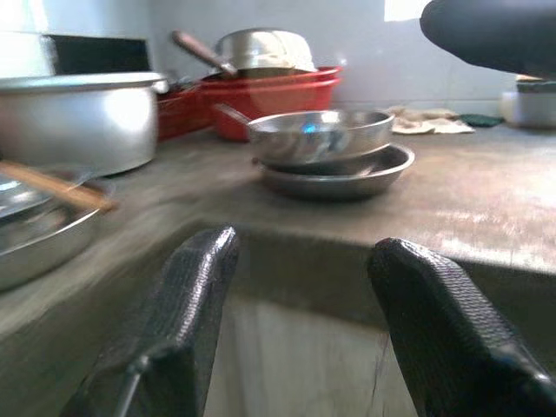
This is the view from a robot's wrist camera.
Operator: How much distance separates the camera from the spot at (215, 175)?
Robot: About 44.0 cm.
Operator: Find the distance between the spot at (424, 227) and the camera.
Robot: About 27.0 cm.
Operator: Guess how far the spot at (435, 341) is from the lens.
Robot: About 6.7 cm.
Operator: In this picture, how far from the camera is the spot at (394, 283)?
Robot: About 8.8 cm.
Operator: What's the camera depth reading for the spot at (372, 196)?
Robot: About 33.6 cm.
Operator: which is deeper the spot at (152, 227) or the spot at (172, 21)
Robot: The spot at (172, 21).
